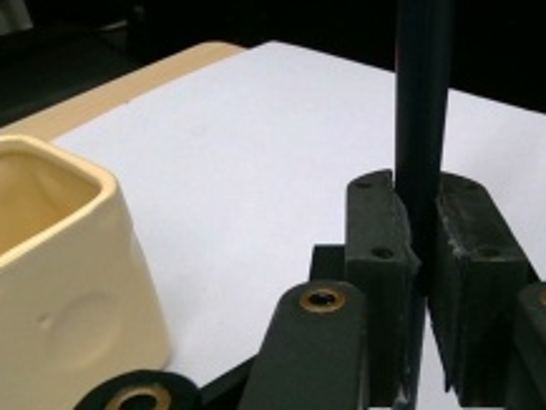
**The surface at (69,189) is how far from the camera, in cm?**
25.8

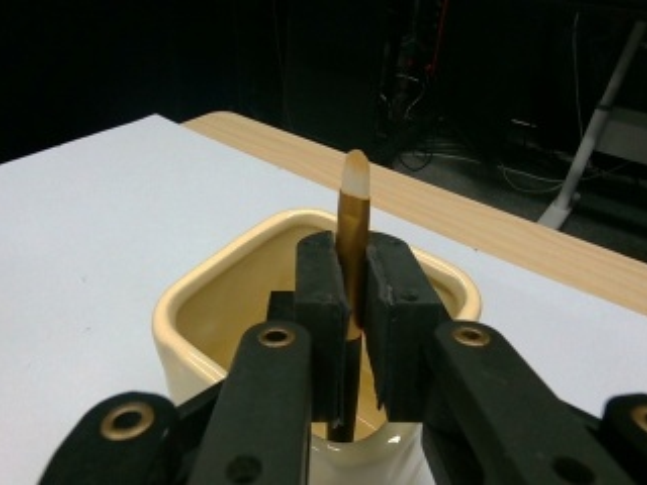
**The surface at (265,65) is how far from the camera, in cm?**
146.8

